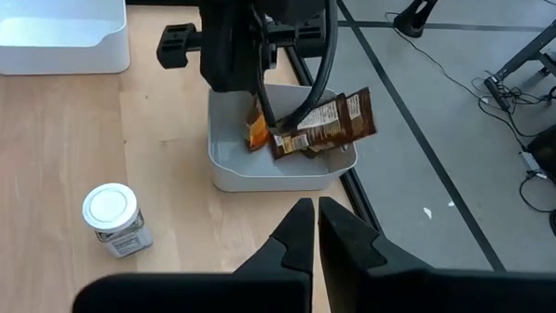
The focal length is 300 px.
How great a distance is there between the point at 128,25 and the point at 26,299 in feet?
1.439

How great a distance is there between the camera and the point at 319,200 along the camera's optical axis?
103 millimetres

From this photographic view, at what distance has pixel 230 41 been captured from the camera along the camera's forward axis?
10.66 inches

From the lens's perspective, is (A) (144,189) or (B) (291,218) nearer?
(B) (291,218)

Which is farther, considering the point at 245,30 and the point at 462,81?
the point at 462,81

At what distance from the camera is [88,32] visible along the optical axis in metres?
0.501

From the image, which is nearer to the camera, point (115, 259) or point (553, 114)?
point (115, 259)

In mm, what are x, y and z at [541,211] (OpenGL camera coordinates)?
(1483, -312, -1654)

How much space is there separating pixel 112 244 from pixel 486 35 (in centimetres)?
319.9

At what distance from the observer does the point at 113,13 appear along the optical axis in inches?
20.06

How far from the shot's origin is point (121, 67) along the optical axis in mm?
473

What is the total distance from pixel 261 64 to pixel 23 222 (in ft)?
1.061

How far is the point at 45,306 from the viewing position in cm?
31.1

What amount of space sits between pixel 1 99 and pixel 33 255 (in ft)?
0.753

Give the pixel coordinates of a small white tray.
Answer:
(264, 175)

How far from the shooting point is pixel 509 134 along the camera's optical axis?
1942 mm

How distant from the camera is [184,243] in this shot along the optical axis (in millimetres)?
373

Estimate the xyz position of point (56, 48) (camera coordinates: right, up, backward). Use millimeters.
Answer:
(-300, 146, -411)
